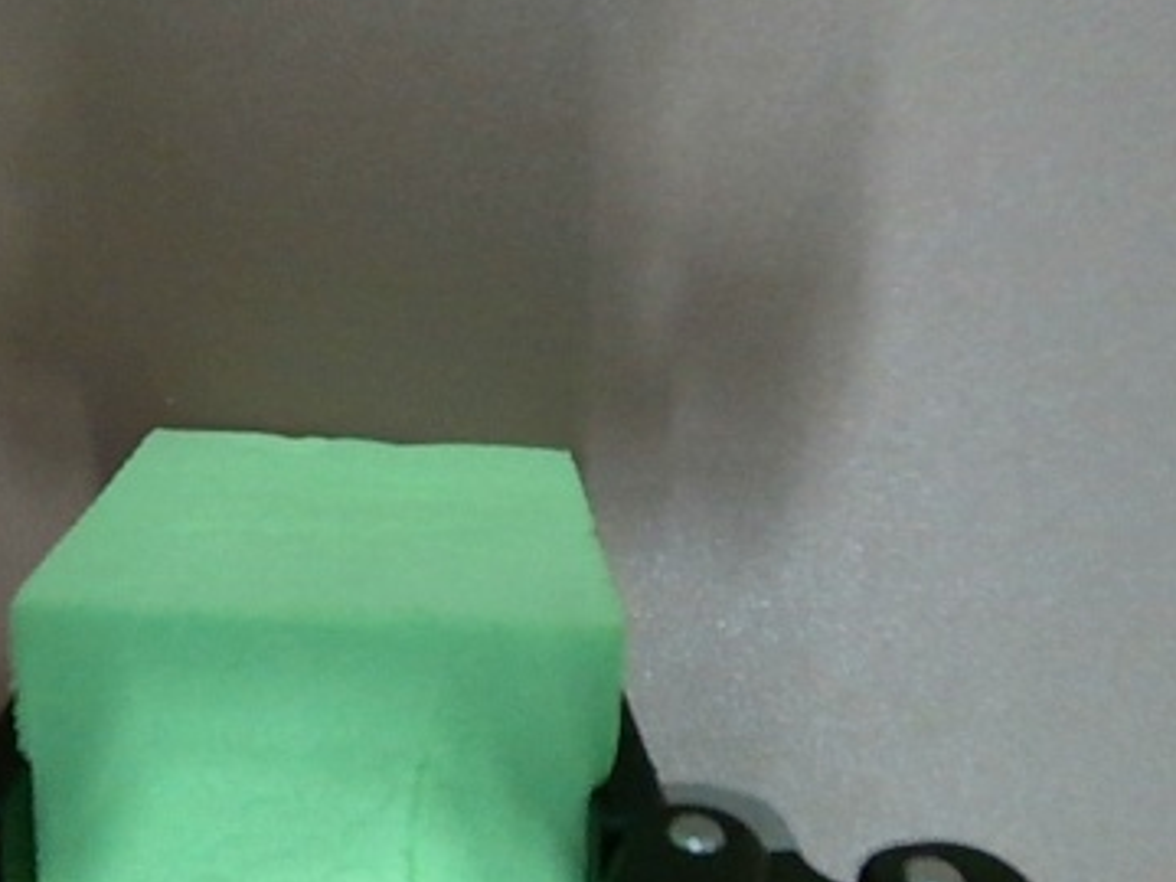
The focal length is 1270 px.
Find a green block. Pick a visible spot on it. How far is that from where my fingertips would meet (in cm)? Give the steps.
Where the fingertips would meet: at (329, 753), depth ~ 16.4 cm
Green block: at (321, 668), depth ~ 11.9 cm
Ahead = object depth - fingertip depth = 11.9 - 16.4 = -4.5 cm
Right of the fingertips ~ 0.2 cm
Down from the fingertips ~ -2.5 cm
Straight-line distance = sqrt(ahead**2 + right**2 + down**2) = sqrt((-4.5)**2 + 0.2**2 + (-2.5)**2) = 5.2 cm
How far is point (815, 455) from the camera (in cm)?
16.9
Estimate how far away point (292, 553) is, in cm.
13.2
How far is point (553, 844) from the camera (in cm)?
12.1
